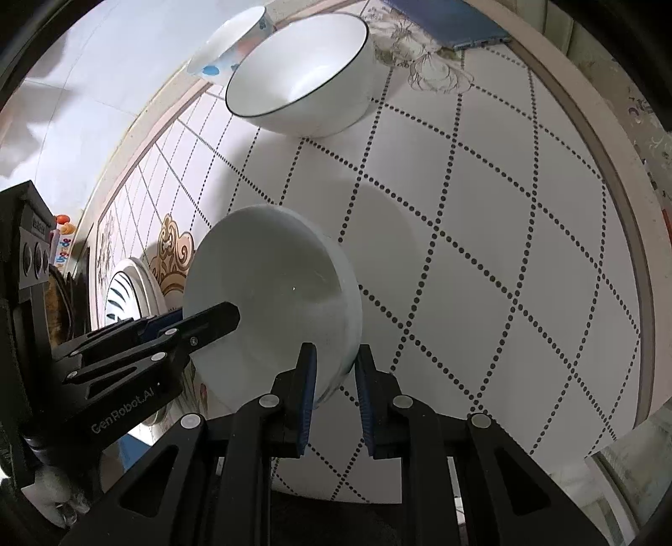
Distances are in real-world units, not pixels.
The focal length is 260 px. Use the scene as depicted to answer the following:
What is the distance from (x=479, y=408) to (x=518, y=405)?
2.5cm

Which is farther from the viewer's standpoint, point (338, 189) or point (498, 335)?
point (338, 189)

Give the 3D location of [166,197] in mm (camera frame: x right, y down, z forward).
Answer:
(-215, -112, 268)

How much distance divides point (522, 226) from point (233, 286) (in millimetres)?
184

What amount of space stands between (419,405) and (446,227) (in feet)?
0.337

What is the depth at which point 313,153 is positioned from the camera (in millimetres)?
178

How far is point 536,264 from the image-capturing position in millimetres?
115

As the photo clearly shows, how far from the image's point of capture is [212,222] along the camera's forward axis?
0.221 metres

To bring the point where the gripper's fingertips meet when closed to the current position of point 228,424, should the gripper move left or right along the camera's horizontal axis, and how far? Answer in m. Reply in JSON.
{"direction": "left", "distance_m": 0.036}

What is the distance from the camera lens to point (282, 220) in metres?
0.132

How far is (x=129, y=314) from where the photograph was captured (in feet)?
0.876

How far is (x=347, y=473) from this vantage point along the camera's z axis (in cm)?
15.6

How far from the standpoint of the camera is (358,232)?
6.34 inches

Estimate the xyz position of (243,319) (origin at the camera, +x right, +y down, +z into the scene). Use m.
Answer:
(-0.062, 0.024, 0.170)

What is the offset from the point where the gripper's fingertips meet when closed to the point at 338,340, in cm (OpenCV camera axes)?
(0.1, -0.4, 2.3)

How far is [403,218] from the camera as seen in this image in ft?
0.490

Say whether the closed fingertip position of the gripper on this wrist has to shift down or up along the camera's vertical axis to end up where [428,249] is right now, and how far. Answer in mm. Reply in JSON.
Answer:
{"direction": "up", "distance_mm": 57}

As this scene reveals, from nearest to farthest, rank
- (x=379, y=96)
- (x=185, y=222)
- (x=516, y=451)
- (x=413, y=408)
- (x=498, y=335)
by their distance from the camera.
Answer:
1. (x=516, y=451)
2. (x=413, y=408)
3. (x=498, y=335)
4. (x=379, y=96)
5. (x=185, y=222)

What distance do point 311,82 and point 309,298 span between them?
0.635ft

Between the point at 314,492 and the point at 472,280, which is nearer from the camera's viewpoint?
the point at 472,280

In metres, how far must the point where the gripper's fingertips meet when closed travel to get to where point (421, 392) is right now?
0.058

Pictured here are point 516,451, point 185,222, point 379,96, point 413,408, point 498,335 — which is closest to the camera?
point 516,451

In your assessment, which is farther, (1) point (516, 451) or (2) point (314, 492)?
(2) point (314, 492)

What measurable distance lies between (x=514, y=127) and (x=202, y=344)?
0.770 ft

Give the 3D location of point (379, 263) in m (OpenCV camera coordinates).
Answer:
(0.027, -0.013, 0.155)

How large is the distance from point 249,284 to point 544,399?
0.670 ft

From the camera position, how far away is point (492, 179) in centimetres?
12.6
